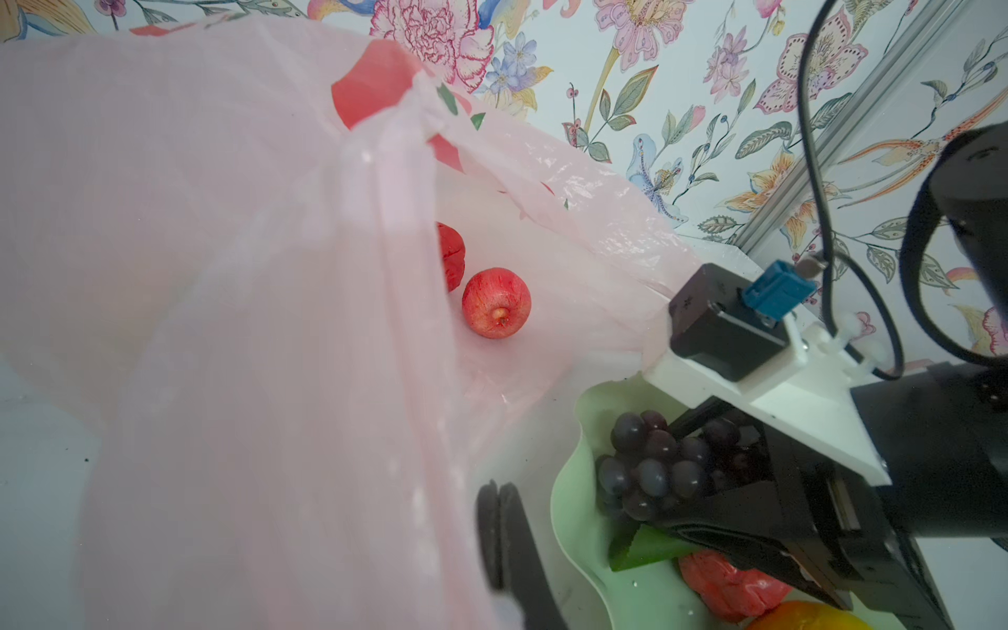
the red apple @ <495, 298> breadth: 59 mm
